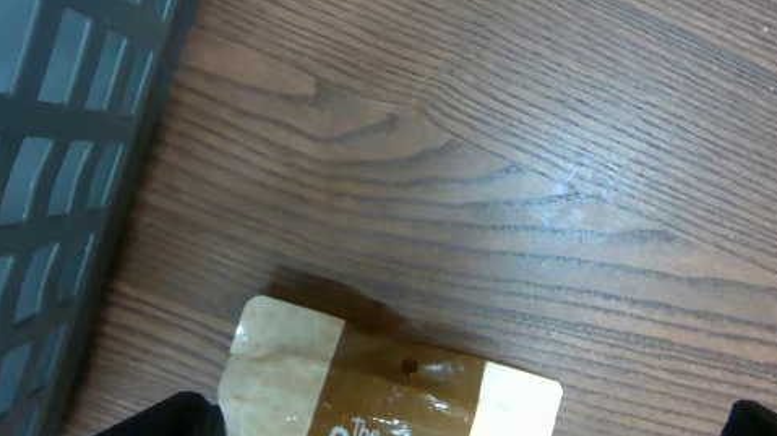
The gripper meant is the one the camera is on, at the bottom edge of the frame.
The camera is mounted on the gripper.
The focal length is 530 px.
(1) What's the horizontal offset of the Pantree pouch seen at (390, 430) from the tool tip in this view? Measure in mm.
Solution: Best guess: 32 mm to the left.
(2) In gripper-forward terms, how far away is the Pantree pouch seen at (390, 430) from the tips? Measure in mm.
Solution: Roughly 97 mm ahead of the tips.
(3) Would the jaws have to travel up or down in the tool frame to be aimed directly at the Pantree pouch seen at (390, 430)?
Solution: Move down.
